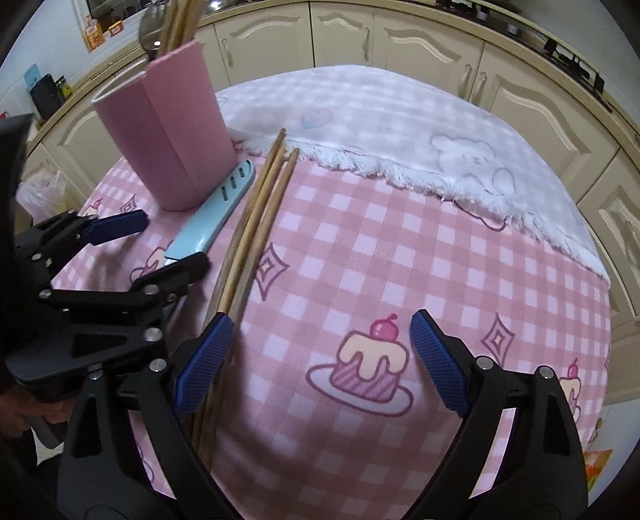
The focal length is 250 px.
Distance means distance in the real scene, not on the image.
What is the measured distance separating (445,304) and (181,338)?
15.3cm

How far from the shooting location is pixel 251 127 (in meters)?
0.206

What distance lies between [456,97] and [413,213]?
0.205 meters

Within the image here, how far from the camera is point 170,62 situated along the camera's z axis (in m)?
0.084

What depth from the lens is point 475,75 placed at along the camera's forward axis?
0.430 metres

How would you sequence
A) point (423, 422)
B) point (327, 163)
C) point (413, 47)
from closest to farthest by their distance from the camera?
point (423, 422), point (327, 163), point (413, 47)

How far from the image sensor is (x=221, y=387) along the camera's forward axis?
10.8 centimetres

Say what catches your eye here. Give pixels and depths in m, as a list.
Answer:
- pink checked cloth (400, 248): 0.141 m

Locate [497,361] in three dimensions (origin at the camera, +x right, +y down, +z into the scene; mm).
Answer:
(99, 65, 103)

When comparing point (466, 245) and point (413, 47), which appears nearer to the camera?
point (466, 245)

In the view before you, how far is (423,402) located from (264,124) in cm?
24.4

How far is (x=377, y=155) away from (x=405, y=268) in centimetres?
9.0

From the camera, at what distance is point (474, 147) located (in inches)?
7.07

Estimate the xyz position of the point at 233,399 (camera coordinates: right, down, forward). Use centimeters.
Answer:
(-4.7, 8.0, 10.5)

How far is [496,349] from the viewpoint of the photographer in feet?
0.349

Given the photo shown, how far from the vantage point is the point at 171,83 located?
3.69 inches

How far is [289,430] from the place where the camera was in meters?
0.097

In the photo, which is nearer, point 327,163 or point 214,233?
point 214,233
